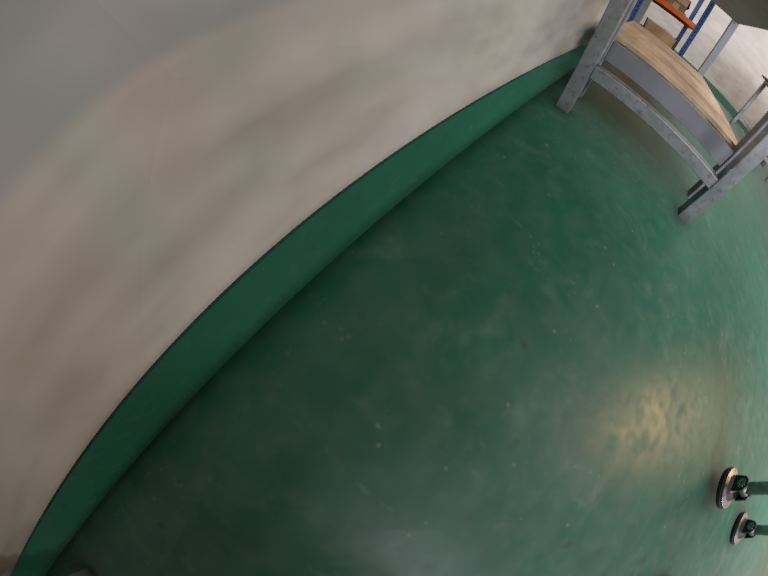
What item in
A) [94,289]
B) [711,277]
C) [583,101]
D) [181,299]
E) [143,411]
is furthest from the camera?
[583,101]

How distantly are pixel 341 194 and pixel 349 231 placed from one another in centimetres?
8.6

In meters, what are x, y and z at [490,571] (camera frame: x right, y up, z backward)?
(0.142, -0.377, -0.269)

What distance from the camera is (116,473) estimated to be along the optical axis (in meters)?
0.26

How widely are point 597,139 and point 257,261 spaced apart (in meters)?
0.83

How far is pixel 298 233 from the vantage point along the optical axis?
299 millimetres

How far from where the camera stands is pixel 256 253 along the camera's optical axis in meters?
0.27

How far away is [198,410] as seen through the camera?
32.6 cm

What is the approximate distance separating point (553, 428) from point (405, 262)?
12.36 inches

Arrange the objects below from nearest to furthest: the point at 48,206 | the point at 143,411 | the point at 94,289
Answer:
the point at 48,206
the point at 94,289
the point at 143,411

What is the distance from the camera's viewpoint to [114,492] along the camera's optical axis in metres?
0.26

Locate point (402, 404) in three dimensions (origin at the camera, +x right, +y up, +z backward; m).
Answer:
(0.022, -0.140, -0.353)

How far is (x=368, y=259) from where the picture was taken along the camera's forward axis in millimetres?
420

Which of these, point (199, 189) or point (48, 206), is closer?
point (48, 206)

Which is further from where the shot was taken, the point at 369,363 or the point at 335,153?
the point at 369,363

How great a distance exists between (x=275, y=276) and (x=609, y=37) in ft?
2.70

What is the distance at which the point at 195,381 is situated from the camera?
31.5 cm

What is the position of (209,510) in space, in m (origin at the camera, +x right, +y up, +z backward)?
(-0.223, -0.284, -0.277)

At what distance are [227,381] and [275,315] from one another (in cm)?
10.8

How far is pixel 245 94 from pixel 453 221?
1.191ft

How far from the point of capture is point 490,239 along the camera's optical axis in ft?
1.47

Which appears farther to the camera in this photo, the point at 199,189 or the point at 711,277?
the point at 711,277

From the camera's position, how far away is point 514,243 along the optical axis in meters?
0.45
